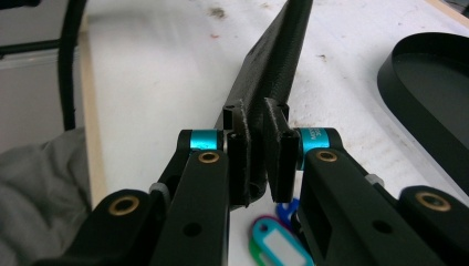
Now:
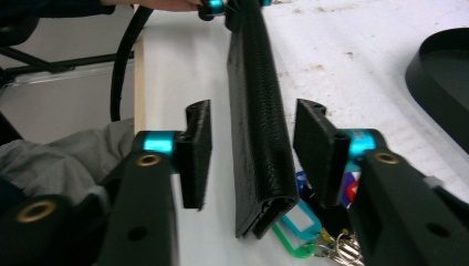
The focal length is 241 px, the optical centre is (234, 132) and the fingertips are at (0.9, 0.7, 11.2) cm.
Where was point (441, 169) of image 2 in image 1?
[418, 181]
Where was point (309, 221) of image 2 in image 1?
[299, 258]
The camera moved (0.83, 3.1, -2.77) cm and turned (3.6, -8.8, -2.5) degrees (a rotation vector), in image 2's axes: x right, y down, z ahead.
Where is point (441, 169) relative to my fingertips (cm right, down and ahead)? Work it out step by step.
Match in image 1: (418, 181)
Lens distortion: small
Without the rotation = (418, 181) rotated by (-3.6, 8.8, 2.5) degrees = (486, 216)
Disparity in y = 216 - 169 = 47 px
Pixels from centre = 216 - 132 = 84 px
Depth = (focal length * move down - pixels from centre * move ahead) / disparity = (241 * 3.1 - 84 * (-2.77)) / 47 = (747.1 - (-232.68)) / 47 = 979.78 / 47 = 20.8 cm
Right of the camera ≈ 18.1 cm
Down from the camera ≈ 3.2 cm
Offset = (right, down, depth) - fingertips = (18.1, 3.2, 20.8) - (0.9, 0.7, 11.2) = (17.2, 2.5, 9.6) cm
Between the fingers? no
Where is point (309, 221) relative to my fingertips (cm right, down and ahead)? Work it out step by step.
Match in image 1: (299, 258)
Lens distortion: small
Without the rotation = (299, 258) rotated by (-3.6, 8.8, 2.5) degrees = (338, 290)
Disparity in y = 290 - 221 = 69 px
Pixels from centre = 290 - 132 = 158 px
Depth = (focal length * move down - pixels from centre * move ahead) / disparity = (241 * 3.1 - 158 * (-2.77)) / 69 = (747.1 - (-437.66)) / 69 = 1184.76 / 69 = 17.2 cm
Right of the camera = (x - centre x) * depth / focal length = (309 - 234) * 17.2 / 241 = 5.4 cm
Down from the camera = (y - centre y) * depth / focal length = (221 - 132) * 17.2 / 241 = 6.4 cm
Offset = (right, down, depth) - fingertips = (5.4, 6.4, 17.2) - (0.9, 0.7, 11.2) = (4.5, 5.7, 6.0) cm
Between the fingers? no
